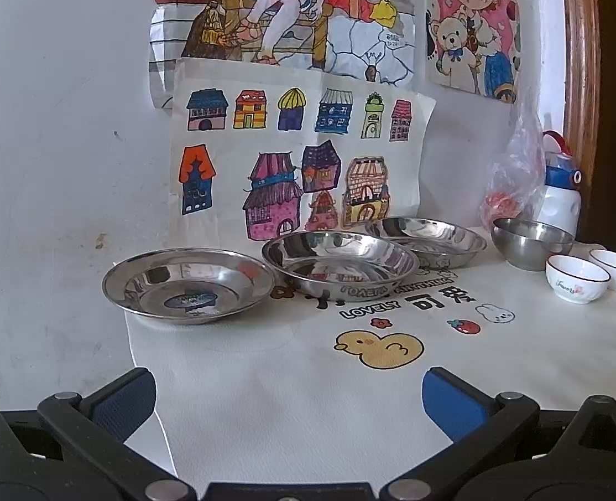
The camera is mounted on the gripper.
farther from camera: point (73, 7) than point (489, 73)? (yes/no)
no

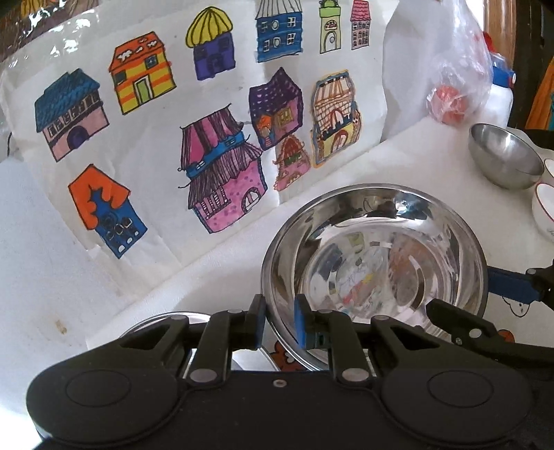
farther from camera: point (204, 52) than point (326, 46)? (yes/no)
no

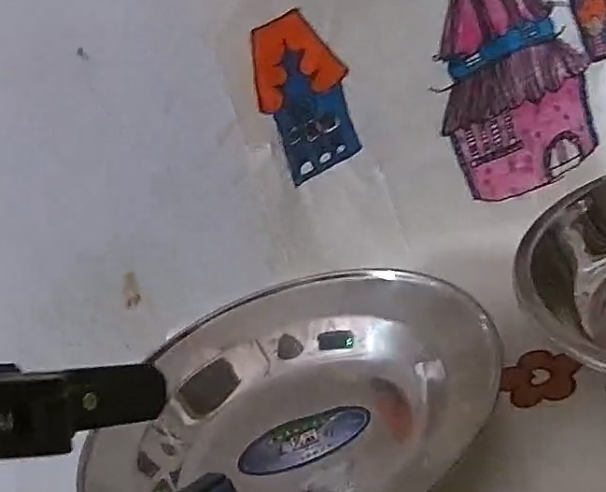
farther from camera: point (271, 363) than point (4, 327)? (yes/no)
no

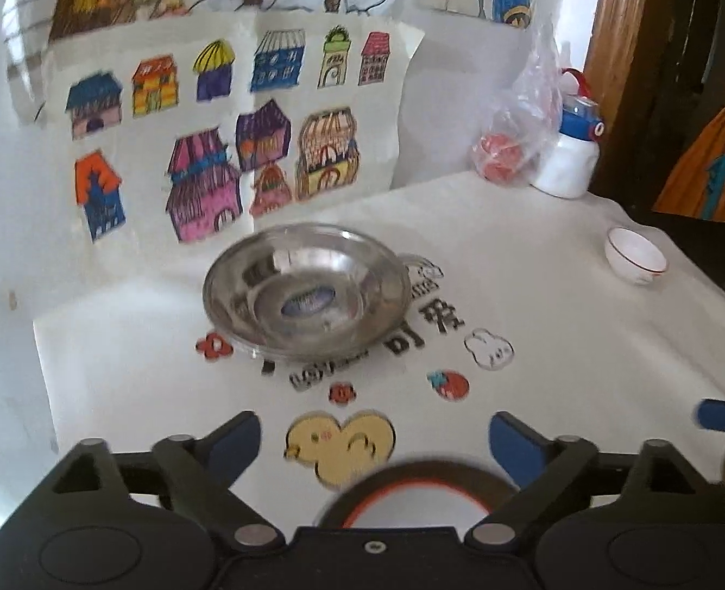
farther from camera: point (461, 455) than point (407, 161)? (yes/no)
no

